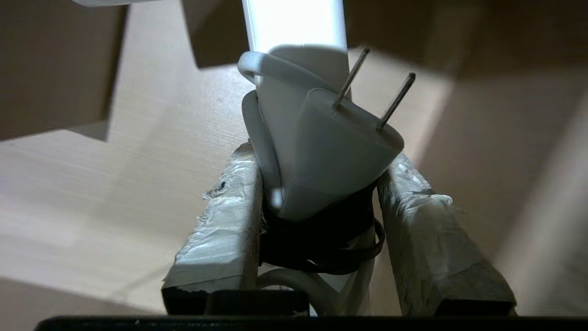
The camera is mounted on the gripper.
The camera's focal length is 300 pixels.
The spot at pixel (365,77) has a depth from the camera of 213 mm.
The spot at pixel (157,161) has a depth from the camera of 220 mm.
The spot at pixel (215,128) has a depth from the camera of 216 mm.
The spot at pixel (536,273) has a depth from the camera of 239 mm.
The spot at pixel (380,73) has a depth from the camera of 213 mm.
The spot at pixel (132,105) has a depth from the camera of 209 mm.
